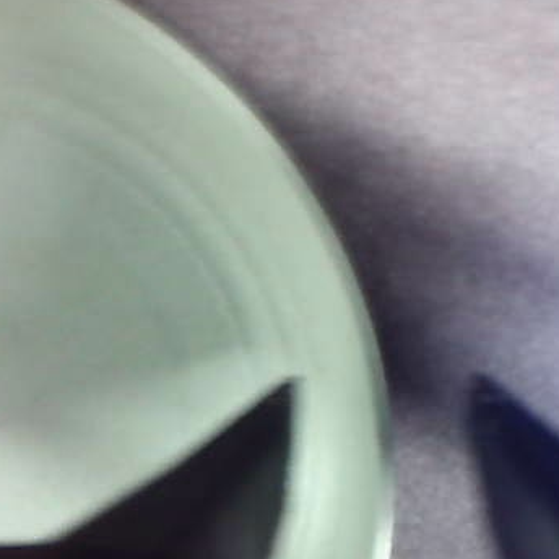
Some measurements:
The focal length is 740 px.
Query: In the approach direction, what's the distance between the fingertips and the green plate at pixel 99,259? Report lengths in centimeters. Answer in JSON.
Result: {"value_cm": 3.0}
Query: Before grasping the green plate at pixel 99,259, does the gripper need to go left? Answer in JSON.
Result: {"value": true}
